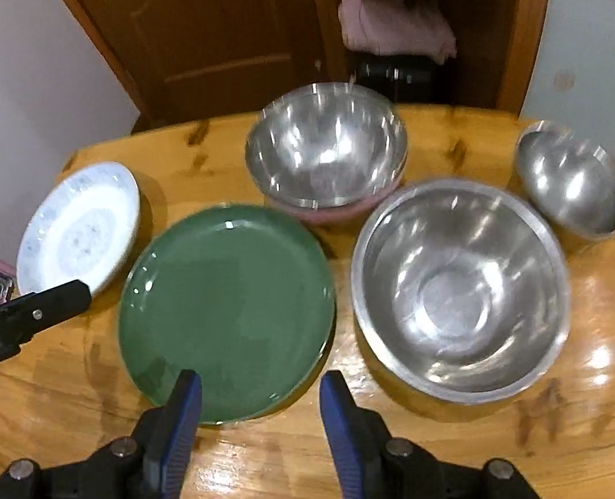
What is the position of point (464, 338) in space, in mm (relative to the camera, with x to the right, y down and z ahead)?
(115, 61, 233)

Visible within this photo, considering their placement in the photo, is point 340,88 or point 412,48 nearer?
point 340,88

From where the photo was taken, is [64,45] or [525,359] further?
[64,45]

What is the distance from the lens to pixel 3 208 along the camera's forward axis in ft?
2.405

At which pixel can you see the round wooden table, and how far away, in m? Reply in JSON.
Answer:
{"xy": [288, 496], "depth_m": 0.199}

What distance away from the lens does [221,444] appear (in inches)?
8.74

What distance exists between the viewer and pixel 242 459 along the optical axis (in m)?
0.215

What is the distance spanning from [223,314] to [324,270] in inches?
3.34

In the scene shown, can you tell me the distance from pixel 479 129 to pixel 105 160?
442mm

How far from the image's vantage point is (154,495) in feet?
0.181

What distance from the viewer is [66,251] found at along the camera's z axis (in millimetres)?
323

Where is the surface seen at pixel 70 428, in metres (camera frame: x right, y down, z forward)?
(-0.213, 0.160, 0.238)

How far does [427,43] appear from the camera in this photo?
0.728 metres

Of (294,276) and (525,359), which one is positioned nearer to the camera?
(525,359)

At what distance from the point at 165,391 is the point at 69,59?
1.304m

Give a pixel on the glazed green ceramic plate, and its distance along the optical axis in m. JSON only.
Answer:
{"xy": [226, 311], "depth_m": 0.263}

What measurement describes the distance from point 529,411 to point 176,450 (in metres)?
0.243

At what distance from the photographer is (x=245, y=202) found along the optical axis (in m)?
0.318

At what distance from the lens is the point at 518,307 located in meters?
0.215
